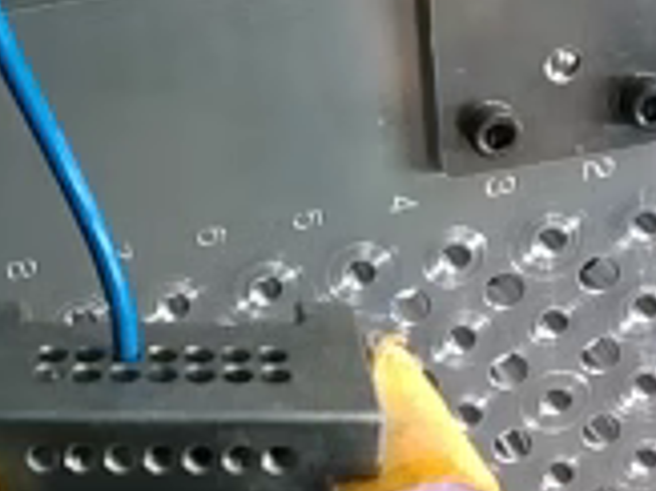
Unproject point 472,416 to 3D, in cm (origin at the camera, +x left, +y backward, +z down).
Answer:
(-3.2, -28.4, 3.9)

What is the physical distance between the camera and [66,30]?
0.225m

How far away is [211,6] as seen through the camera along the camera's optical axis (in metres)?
0.229

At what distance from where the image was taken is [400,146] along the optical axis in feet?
0.819

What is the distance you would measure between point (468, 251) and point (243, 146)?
0.179ft

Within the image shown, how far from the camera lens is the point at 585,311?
0.275 metres

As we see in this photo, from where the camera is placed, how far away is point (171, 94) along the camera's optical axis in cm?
23.5

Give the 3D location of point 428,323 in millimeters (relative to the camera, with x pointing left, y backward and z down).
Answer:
(-21, -269, 17)

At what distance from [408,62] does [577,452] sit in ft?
0.344

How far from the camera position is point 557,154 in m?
0.251

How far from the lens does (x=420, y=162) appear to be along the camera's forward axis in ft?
0.827

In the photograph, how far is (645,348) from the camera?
0.926ft

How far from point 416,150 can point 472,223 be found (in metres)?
0.021

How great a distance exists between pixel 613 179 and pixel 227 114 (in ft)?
0.269

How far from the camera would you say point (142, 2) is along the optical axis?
0.226 meters

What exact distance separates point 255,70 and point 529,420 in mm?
106

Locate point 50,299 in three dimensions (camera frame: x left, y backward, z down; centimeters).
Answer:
(5.8, -24.8, 1.2)

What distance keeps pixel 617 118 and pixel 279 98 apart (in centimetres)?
6.7
